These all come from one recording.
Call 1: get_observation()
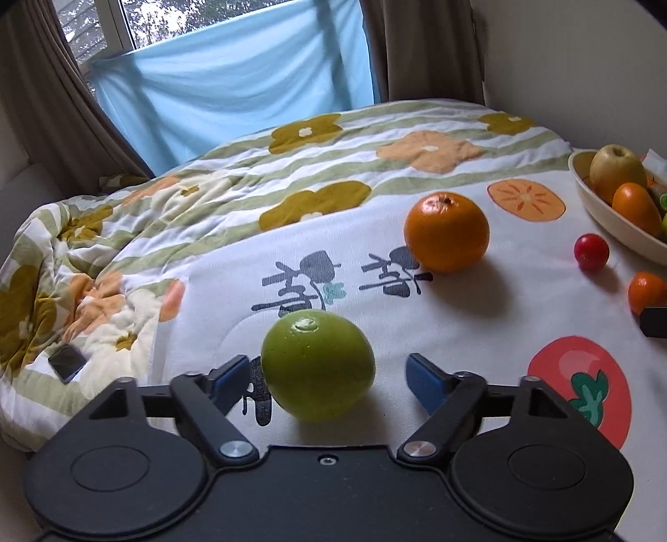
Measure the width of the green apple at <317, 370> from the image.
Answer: 0.052 meters
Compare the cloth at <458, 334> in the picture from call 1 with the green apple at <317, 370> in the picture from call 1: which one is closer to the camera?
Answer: the green apple
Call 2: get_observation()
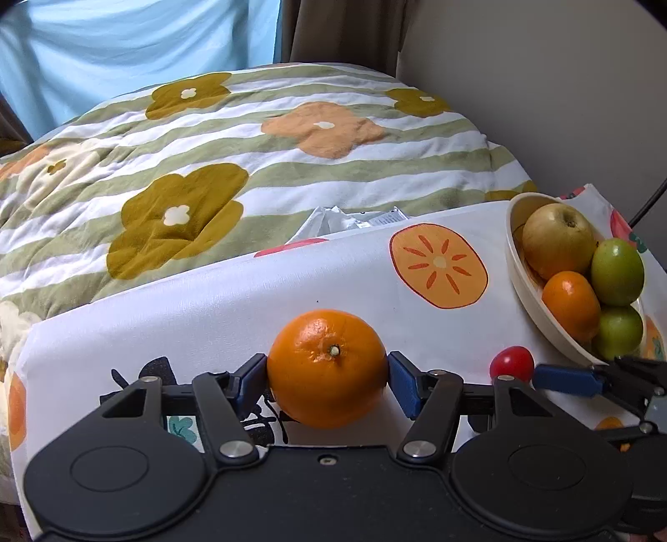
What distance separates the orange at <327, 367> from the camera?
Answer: 0.126 meters
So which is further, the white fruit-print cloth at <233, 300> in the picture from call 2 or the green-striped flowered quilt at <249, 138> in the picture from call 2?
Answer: the green-striped flowered quilt
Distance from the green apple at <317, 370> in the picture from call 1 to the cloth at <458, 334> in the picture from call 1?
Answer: 0.098 meters
